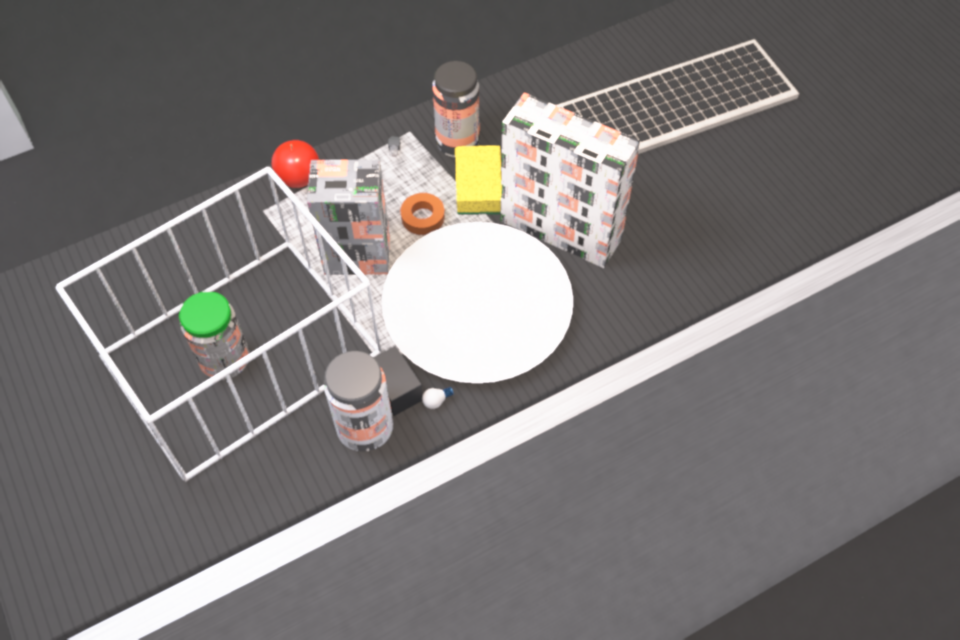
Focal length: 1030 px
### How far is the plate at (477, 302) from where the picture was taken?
1.41 meters.

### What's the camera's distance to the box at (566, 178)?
1.33 meters.

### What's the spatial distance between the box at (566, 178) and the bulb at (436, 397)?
0.33 meters.

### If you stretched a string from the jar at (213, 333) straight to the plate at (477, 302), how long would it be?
0.36 meters.

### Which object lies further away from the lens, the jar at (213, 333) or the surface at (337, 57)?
The surface at (337, 57).

